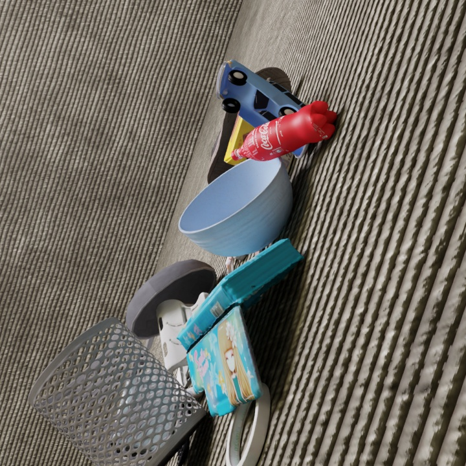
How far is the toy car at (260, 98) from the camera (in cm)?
73.6
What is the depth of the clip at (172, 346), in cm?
92.9
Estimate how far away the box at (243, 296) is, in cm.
66.1
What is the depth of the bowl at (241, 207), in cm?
72.4
